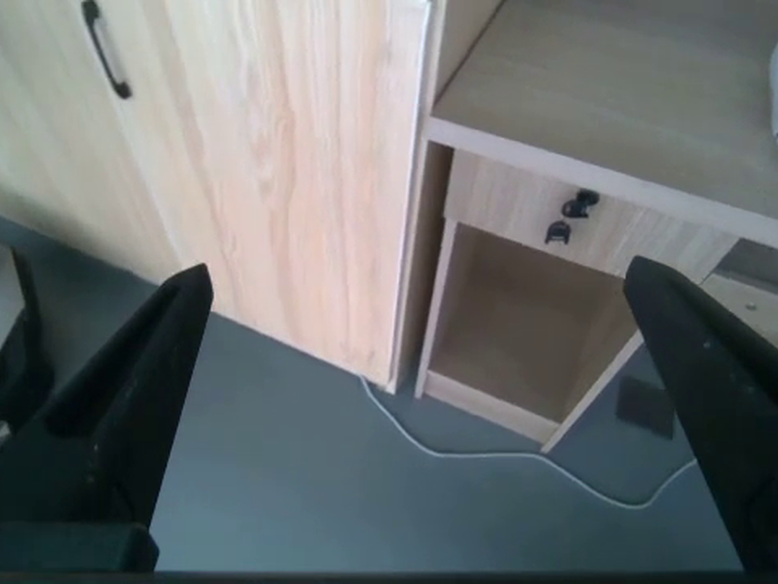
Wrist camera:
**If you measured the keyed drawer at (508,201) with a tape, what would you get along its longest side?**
28 cm, roughly.

